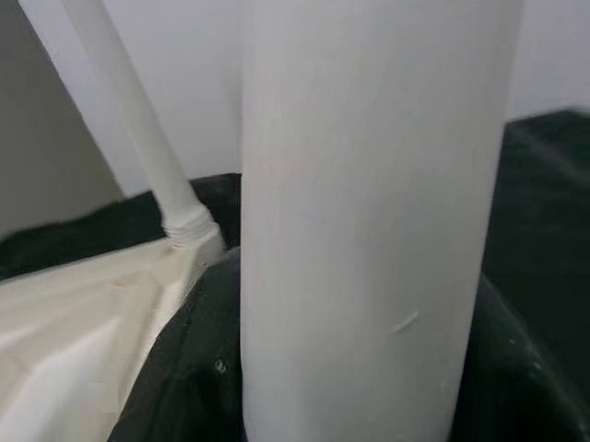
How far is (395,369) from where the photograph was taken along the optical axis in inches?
2.15

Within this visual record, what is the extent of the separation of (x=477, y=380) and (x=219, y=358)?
0.040 metres

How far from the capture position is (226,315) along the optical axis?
6.3 centimetres

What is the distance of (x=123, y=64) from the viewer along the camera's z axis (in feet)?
1.086

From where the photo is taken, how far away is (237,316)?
0.208 ft

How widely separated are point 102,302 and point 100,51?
0.238 meters

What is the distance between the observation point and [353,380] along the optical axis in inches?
2.16

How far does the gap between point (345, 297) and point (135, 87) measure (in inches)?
13.81

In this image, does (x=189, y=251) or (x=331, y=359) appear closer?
(x=331, y=359)

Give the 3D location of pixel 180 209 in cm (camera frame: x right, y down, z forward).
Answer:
(-11.8, -0.6, 38.4)

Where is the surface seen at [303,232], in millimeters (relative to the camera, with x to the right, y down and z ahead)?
(1, 2, 54)

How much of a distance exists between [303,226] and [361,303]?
0.014 metres

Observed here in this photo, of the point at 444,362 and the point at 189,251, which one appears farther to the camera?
the point at 189,251

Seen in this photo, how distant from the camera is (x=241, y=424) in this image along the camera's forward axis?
61 millimetres

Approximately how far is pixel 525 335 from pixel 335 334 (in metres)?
0.031

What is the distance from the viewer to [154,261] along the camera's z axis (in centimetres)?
39.1

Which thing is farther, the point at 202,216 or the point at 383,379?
the point at 202,216

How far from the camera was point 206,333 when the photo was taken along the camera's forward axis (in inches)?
2.37

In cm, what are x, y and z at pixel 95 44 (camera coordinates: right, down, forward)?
(-17.0, -14.6, 31.8)

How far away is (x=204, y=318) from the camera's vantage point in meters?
0.063

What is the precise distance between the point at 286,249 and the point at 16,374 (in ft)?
1.292
